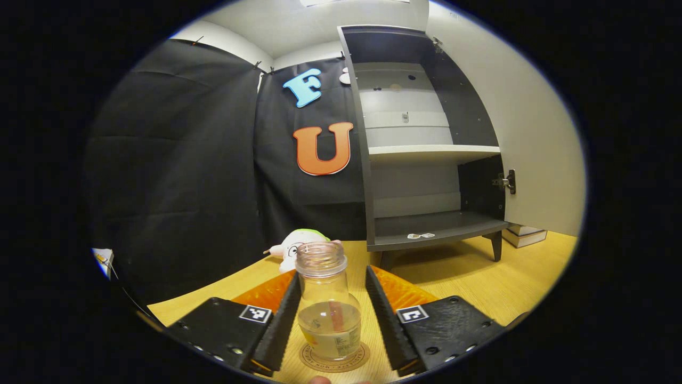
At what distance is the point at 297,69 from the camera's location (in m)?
0.825

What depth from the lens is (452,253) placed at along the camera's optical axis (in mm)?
384

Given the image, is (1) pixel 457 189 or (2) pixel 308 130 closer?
(1) pixel 457 189

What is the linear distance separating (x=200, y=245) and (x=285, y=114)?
85.3 centimetres

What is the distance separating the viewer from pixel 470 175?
40.1cm

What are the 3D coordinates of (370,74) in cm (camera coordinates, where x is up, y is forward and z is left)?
(55.3, 53.4, -12.5)

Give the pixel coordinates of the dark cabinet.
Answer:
[426, 144]

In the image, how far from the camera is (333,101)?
0.774 metres

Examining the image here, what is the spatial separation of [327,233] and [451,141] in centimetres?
67.7

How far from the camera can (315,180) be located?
0.758 metres

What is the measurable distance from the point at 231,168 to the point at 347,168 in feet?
1.839

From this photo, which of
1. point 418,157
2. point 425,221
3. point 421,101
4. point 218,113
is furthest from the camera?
point 218,113

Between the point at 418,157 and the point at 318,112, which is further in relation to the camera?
the point at 318,112

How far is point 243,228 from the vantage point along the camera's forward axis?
2.396 ft

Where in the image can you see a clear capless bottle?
[329, 309]

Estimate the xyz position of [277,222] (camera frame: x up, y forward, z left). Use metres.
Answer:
(-0.171, 0.828, 0.319)

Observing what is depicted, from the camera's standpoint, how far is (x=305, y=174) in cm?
77.1

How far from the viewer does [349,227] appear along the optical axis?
2.437 ft

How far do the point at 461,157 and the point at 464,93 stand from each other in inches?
10.28

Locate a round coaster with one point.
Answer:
[334, 366]
